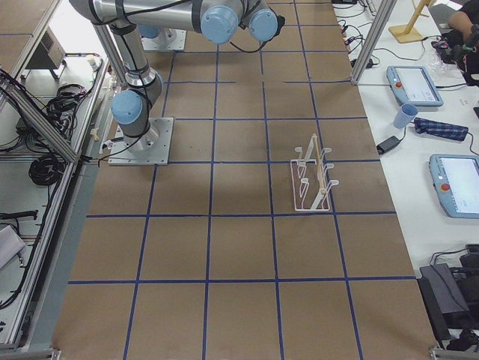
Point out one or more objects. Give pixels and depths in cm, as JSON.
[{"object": "wooden stand", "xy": [406, 33], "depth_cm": 171.2}, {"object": "blue cup on desk", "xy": [408, 112], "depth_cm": 131.1}, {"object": "blue plaid folded umbrella", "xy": [422, 125], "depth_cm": 132.9}, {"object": "aluminium frame post", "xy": [381, 20], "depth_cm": 112.2}, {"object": "white wire cup rack", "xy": [310, 188], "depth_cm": 111.6}, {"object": "black power adapter", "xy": [384, 146], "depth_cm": 128.5}]
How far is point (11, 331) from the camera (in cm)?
144.5
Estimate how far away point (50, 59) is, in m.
2.206
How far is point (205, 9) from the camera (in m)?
0.618
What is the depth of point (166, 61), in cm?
150.0
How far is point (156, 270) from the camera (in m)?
0.966
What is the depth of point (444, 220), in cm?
112.3
